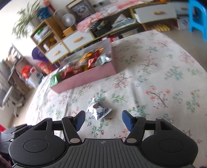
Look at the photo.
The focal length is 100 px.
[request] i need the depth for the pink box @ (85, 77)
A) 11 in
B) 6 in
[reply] A)
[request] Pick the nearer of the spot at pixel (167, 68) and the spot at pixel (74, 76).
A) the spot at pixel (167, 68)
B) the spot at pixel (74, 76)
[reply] A)
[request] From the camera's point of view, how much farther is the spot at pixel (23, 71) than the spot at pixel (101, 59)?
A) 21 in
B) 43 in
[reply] B)
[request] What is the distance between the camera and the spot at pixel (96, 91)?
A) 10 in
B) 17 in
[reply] A)
